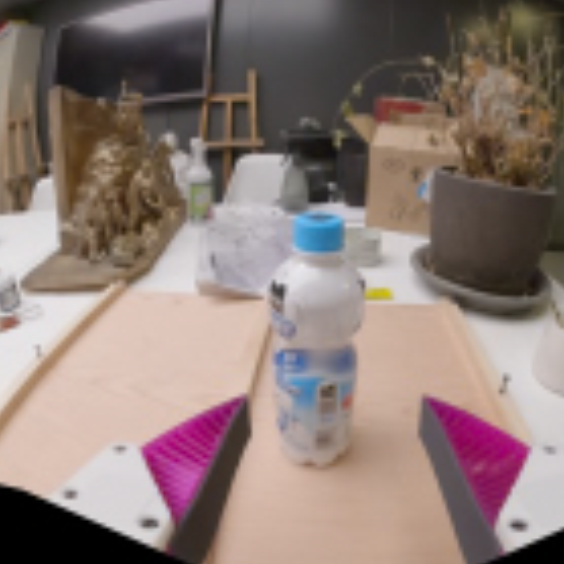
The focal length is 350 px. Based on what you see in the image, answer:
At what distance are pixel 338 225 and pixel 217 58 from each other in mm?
2576

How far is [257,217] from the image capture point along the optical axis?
0.93 metres

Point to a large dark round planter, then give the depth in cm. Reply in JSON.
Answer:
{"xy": [488, 229], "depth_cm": 45.1}

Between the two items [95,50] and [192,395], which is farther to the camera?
[95,50]

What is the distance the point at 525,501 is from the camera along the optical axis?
61 mm

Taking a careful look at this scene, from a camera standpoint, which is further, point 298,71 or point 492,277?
point 298,71

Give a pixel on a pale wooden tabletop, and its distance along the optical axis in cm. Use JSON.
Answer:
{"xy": [107, 387], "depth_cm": 36.0}

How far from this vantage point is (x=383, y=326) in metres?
0.47

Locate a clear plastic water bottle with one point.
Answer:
(314, 338)

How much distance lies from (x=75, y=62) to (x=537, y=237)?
3.22m

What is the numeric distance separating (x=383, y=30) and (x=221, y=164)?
61.64 inches

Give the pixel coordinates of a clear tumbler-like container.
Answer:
(298, 188)

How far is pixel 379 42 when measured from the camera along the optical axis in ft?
6.72

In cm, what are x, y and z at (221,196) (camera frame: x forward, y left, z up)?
(262.6, 47.7, 64.0)

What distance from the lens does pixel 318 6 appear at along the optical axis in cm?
195.7

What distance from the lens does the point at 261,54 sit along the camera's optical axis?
214.9cm

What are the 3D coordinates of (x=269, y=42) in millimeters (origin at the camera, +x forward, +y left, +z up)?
(2107, 155, 1689)

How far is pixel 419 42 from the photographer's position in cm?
201.0

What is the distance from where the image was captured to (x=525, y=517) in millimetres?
55

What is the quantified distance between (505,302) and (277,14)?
2524 mm

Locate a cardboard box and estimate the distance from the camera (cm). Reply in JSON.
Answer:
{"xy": [403, 172], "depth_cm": 79.3}

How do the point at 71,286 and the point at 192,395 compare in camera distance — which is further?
the point at 71,286
